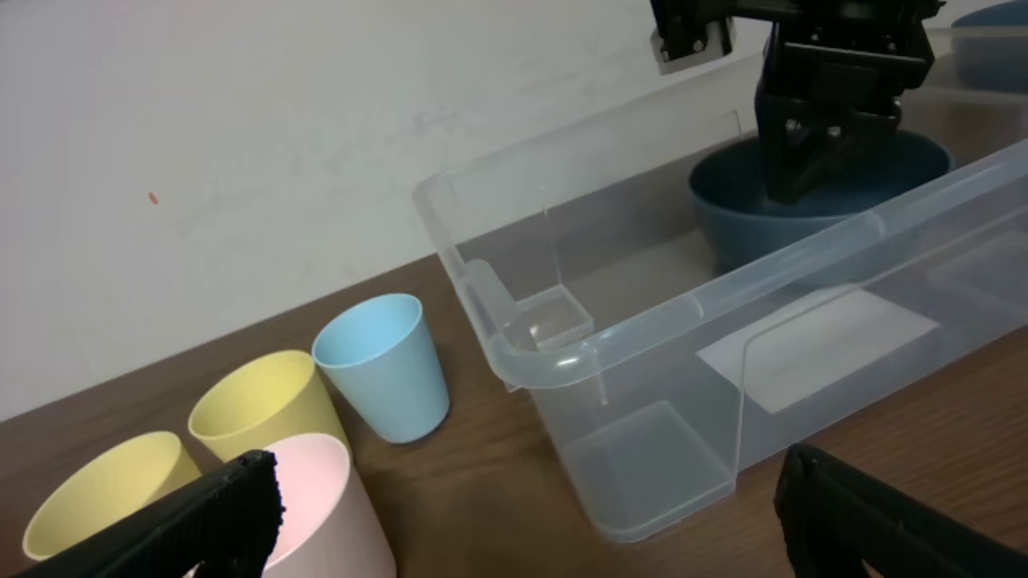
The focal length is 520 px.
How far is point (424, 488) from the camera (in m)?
0.33
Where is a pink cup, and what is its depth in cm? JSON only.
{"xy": [330, 545], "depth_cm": 21.7}
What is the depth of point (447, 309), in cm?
50.3
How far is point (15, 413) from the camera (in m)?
0.58
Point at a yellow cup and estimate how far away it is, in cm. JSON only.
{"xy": [251, 395], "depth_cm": 34.4}
